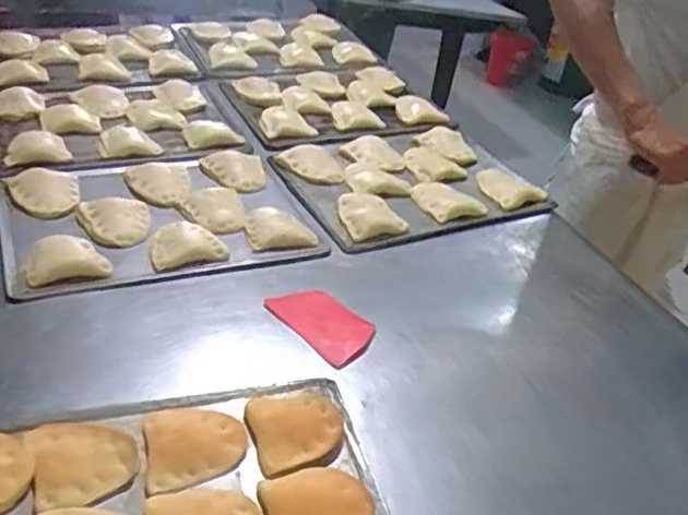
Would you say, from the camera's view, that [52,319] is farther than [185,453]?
Yes

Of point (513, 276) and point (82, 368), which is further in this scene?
point (513, 276)

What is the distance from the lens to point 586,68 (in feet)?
3.642

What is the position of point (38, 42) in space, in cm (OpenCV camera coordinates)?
(-71.5, -50.5, 156.7)

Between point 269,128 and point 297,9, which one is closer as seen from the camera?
point 269,128

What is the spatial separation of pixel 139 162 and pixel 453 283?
1.932 ft

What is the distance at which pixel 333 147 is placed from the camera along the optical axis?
1.288 meters

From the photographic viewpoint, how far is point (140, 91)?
4.785ft

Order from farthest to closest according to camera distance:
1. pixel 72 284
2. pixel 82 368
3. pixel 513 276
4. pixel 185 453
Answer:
pixel 513 276 → pixel 72 284 → pixel 82 368 → pixel 185 453

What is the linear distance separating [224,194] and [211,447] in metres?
0.528

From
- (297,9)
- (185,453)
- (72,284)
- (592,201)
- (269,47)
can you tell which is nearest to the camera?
(185,453)

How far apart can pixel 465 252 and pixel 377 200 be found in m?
0.180

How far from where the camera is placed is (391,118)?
1479 mm

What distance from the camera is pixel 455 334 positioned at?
91.4 cm

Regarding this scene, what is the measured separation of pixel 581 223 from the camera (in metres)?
1.379

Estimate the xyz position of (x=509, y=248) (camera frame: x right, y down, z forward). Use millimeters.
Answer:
(275, -15, 1113)

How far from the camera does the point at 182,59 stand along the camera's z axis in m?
1.572

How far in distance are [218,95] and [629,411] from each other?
40.96 inches

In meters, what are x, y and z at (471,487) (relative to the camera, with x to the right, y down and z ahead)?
(0.136, 0.246, 0.717)

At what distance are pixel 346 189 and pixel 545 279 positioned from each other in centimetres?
38.4

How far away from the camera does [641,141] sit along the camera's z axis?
101.1 centimetres

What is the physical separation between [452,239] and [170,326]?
0.501 metres

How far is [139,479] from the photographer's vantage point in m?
0.664
